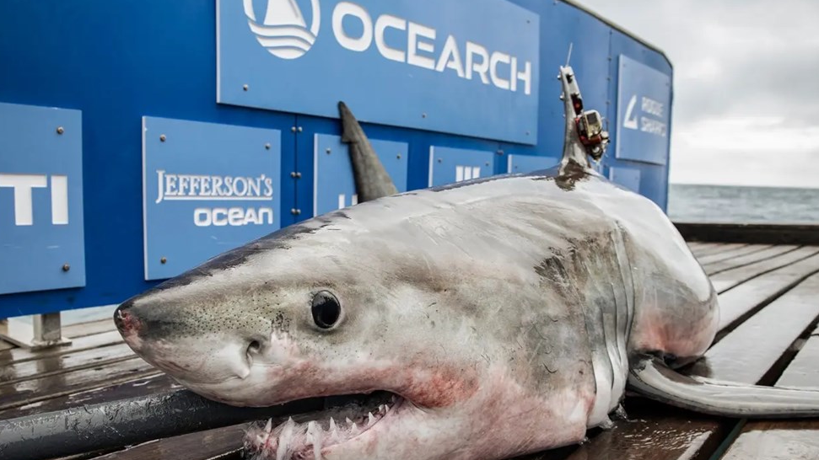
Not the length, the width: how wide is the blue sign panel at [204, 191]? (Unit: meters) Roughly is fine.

About 0.45m

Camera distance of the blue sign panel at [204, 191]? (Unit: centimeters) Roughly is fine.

About 201cm

